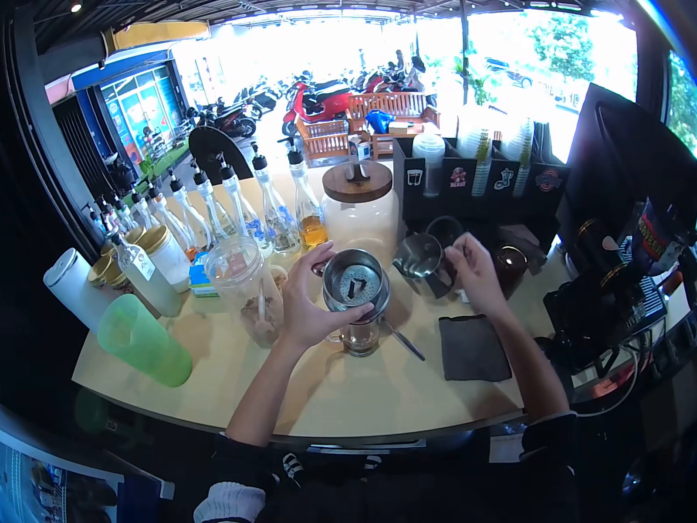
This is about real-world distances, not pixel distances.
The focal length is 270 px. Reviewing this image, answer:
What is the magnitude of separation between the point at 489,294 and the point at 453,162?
0.835ft

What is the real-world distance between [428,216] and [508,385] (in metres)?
0.363

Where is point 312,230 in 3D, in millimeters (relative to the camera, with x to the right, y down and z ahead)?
(-81, -70, 602)

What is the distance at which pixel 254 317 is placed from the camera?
40.5cm

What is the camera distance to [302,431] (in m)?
0.366

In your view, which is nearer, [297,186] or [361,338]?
[361,338]

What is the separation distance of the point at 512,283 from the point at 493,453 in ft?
2.559

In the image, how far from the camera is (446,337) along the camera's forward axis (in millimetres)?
450

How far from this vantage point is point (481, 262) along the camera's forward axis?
323mm

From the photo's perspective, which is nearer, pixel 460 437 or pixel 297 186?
pixel 297 186

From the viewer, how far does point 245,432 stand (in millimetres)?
281

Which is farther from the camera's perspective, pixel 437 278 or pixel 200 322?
pixel 200 322

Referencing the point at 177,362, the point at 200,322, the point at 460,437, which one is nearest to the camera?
the point at 177,362

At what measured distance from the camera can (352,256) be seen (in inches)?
14.10

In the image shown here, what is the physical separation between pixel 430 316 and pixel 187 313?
1.762ft

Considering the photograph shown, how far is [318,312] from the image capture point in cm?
30.9

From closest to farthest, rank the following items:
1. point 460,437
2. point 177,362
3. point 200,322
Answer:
point 177,362 → point 200,322 → point 460,437

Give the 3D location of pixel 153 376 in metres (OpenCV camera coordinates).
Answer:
(-0.350, 0.209, 0.357)

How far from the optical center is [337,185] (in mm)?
441

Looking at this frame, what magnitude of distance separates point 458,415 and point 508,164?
504 mm

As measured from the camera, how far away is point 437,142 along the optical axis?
455mm

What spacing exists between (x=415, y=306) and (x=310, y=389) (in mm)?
256

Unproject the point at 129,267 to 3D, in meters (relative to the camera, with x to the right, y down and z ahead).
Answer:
(-0.437, 0.008, 0.404)
